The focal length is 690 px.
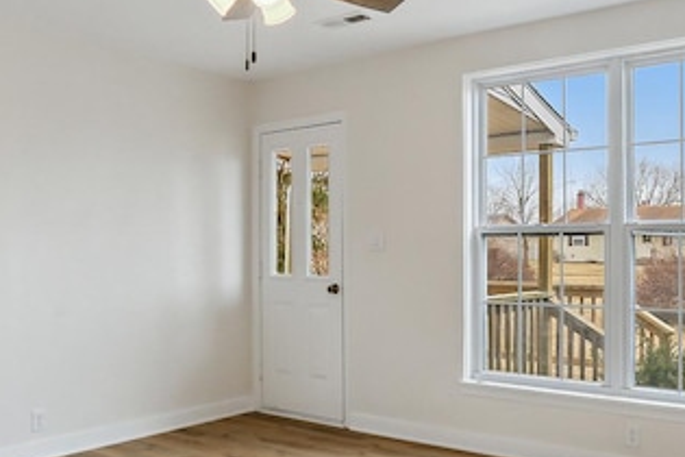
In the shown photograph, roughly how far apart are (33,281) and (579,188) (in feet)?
10.7

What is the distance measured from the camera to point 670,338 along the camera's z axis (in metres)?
3.41

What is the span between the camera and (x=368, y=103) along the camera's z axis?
187 inches

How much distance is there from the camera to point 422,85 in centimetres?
446

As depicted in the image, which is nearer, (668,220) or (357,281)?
(668,220)

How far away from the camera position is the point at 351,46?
4.56m

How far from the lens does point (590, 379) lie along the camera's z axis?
3.72 m

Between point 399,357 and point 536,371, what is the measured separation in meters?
0.95

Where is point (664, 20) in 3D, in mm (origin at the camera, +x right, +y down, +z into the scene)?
(1655, -1069, 3419)

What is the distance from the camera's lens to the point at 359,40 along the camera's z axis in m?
4.42

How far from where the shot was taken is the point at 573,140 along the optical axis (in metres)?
3.86

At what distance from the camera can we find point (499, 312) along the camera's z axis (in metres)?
4.16

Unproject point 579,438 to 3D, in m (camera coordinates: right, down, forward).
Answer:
(1.31, 1.17, 3.63)

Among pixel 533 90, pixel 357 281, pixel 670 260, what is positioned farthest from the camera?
pixel 357 281

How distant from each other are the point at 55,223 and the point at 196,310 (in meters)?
1.15

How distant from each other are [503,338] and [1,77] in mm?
3264

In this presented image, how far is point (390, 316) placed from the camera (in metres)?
4.58

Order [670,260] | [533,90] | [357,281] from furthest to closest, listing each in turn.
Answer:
[357,281]
[533,90]
[670,260]

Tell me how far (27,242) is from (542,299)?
3.05 meters

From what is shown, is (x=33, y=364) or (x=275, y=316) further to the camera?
(x=275, y=316)

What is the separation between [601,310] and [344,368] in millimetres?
1918

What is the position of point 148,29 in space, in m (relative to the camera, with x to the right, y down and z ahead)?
(-1.10, -1.16, 4.37)

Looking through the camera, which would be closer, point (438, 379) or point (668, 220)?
point (668, 220)
